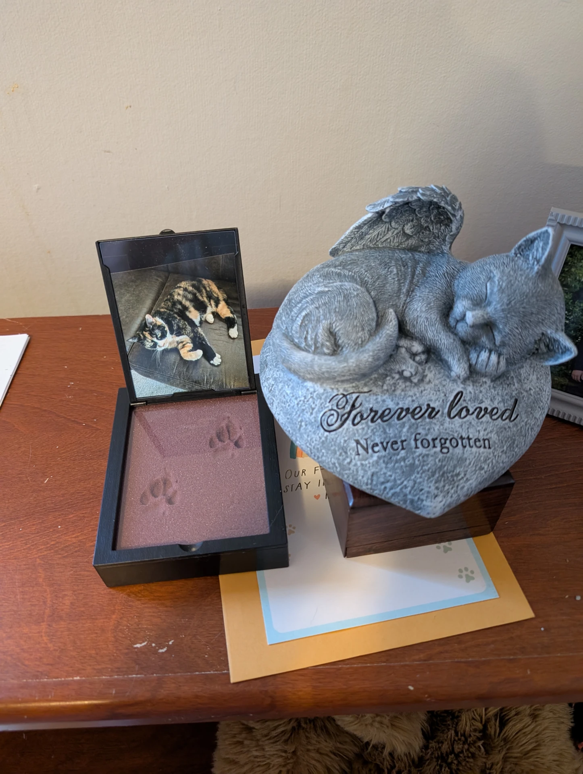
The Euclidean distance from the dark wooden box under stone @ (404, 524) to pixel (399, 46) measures 336 mm.
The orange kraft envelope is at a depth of 392 mm.
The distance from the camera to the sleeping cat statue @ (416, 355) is 364 mm.
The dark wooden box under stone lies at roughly 406 mm from the camera.
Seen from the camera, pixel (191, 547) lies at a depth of 394 mm.
